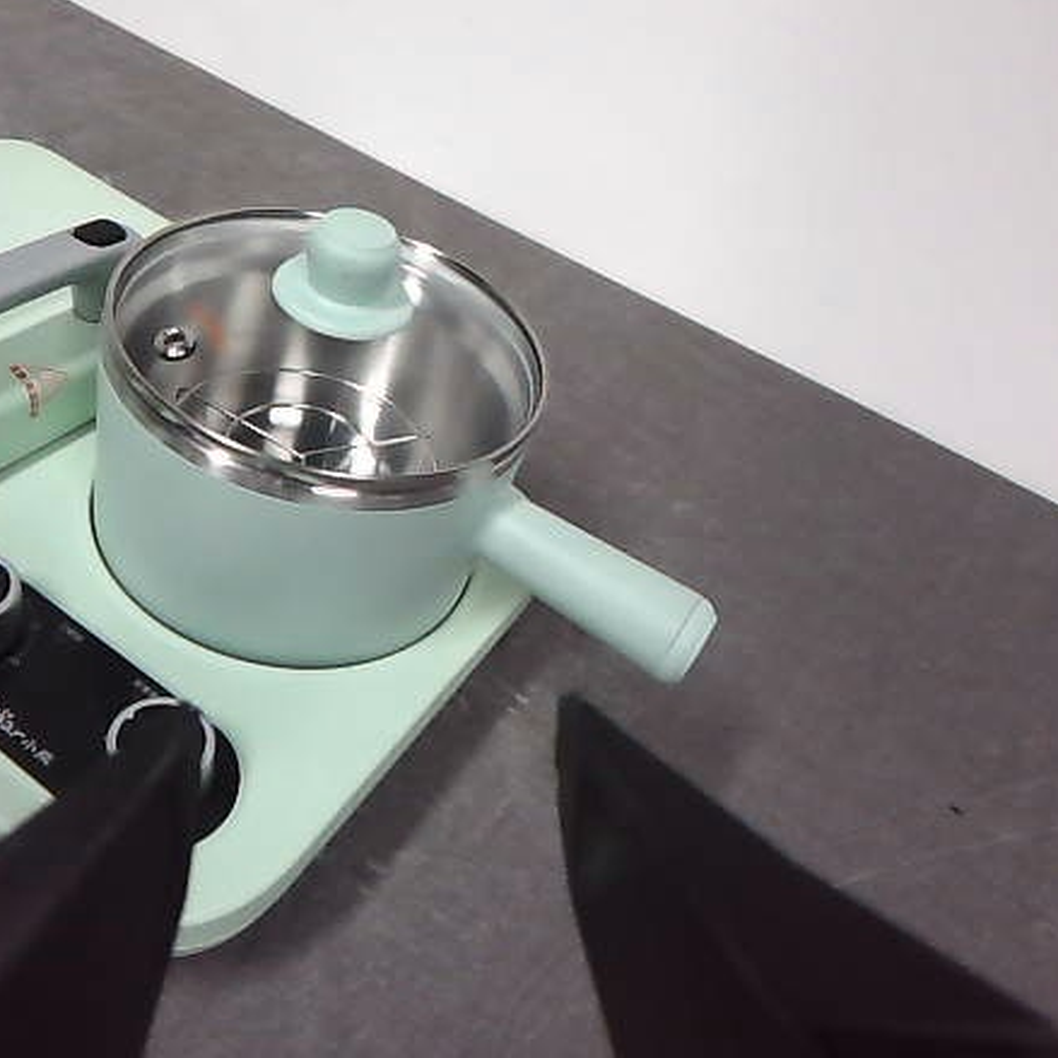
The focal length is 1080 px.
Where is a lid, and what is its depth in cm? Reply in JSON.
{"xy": [312, 353], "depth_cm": 40.4}
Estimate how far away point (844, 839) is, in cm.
44.8
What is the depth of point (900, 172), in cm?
64.5
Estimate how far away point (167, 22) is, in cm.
88.3
